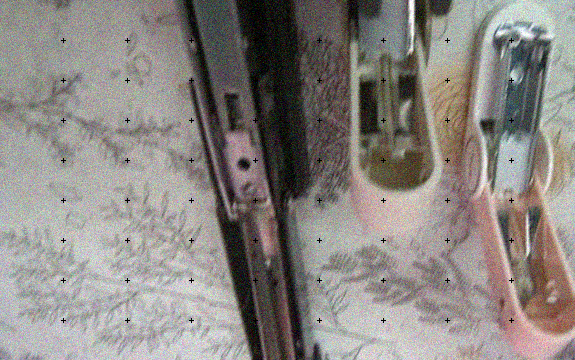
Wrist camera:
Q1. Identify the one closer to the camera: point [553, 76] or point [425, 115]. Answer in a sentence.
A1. Of the two, point [553, 76] and point [425, 115], the one nearest the camera is point [425, 115].

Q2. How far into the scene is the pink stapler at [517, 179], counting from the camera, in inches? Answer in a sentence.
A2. Looking through the camera, the pink stapler at [517, 179] is about 5.1 in away.

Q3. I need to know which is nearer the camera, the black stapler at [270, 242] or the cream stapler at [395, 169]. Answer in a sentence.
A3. Of the black stapler at [270, 242] and the cream stapler at [395, 169], the shallower in depth is the cream stapler.

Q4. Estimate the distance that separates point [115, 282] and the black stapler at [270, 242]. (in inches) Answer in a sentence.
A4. The direct distance between point [115, 282] and the black stapler at [270, 242] works out to 3.3 in.

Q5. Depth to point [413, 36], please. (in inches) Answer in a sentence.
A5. Relative to the camera, point [413, 36] sits at a depth of 4.7 in.

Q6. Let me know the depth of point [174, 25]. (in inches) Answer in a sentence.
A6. From where the picture was taken, point [174, 25] is about 6.1 in away.

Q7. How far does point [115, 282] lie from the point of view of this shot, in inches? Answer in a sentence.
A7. The range from the camera to point [115, 282] is 7.7 in.

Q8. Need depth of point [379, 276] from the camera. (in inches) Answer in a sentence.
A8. The estimated depth of point [379, 276] from the camera is 7.0 in.

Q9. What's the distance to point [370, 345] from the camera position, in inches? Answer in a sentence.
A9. In camera coordinates, point [370, 345] has a depth of 7.6 in.

